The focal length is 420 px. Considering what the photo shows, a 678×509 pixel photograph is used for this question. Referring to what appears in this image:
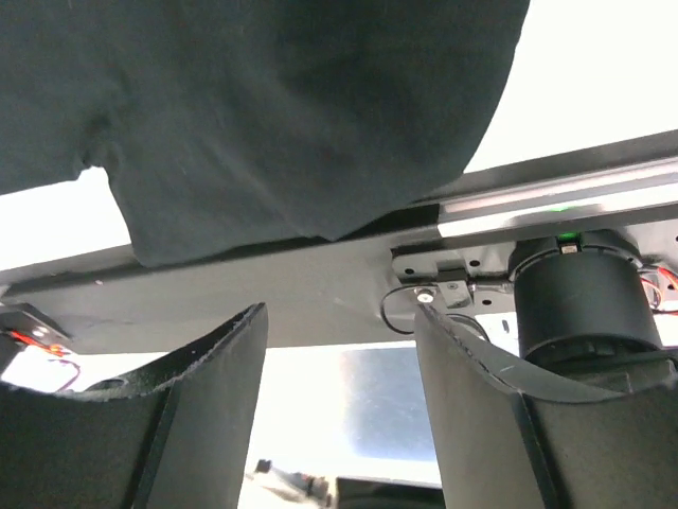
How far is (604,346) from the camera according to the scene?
0.172m

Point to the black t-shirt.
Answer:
(285, 107)

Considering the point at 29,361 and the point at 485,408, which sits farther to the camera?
the point at 29,361

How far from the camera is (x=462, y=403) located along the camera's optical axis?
9.4cm

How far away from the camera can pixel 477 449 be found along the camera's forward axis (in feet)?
0.280

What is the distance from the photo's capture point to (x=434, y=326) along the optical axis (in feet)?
0.390

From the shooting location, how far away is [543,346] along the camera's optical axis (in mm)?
182

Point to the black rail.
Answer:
(265,285)

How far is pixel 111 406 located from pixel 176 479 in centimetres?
2.9

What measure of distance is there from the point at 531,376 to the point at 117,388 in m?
0.077

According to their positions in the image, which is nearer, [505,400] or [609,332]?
[505,400]

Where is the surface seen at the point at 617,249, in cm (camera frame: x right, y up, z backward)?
(13.7, -0.3, -19.9)

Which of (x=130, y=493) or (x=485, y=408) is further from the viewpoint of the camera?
(x=485, y=408)

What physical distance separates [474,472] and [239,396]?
60 millimetres

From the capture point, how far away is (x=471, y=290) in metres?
0.240

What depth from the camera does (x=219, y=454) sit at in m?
0.091

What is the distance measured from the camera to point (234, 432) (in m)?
0.100

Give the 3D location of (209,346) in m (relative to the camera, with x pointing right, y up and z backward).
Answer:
(-0.032, -0.024, -0.094)

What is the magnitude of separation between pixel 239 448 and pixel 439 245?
0.516 ft
